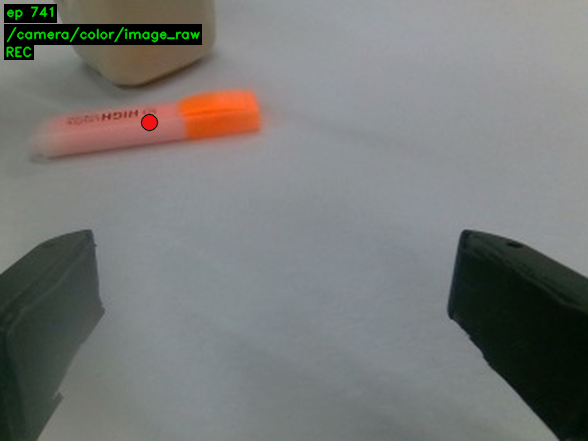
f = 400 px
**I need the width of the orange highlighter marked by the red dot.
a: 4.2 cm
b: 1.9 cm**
b: 1.9 cm

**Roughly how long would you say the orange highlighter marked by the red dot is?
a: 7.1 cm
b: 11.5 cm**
b: 11.5 cm

